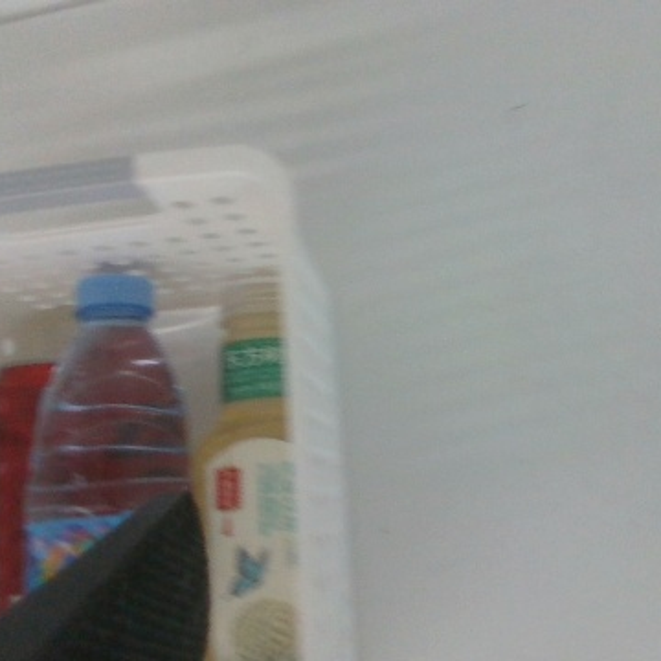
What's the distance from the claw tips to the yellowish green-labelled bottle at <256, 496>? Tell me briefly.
The yellowish green-labelled bottle at <256, 496> is 0.262 metres away.
